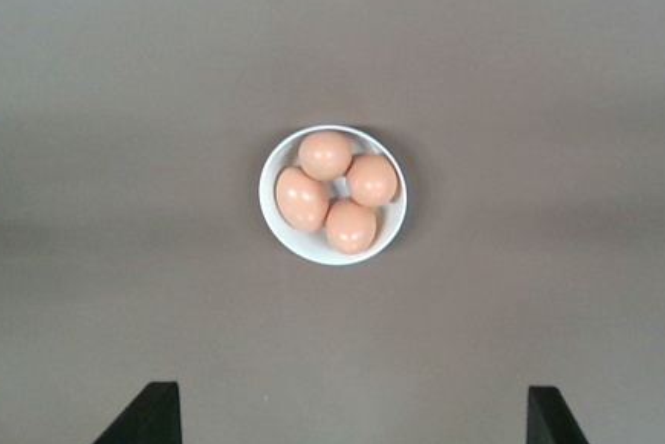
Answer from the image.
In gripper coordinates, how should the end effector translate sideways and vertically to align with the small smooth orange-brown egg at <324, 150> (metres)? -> 0.043 metres left and 0.050 metres up.
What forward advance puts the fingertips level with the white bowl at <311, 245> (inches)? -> 13.3 inches.
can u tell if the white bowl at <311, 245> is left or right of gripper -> Left.
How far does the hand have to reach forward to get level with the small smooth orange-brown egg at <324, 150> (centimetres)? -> 30.4 centimetres.
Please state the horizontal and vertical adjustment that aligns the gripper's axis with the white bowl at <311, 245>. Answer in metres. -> 0.060 metres left and 0.033 metres down.
